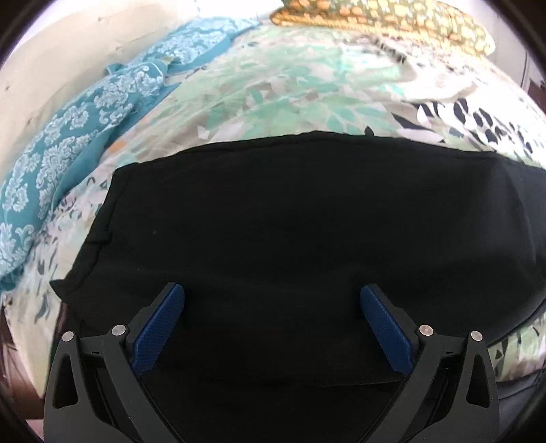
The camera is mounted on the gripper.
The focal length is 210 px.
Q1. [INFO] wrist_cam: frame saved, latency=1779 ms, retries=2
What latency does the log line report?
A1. The log line reports a latency of 1779 ms.

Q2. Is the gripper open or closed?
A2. The gripper is open.

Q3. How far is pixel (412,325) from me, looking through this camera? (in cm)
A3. Around 6.7 centimeters

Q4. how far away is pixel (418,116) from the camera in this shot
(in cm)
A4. Around 19.2 centimeters

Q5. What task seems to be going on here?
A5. Handling or folding black fabric

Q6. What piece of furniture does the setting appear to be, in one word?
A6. Bed

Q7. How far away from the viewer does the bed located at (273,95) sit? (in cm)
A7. Around 25.3 centimeters

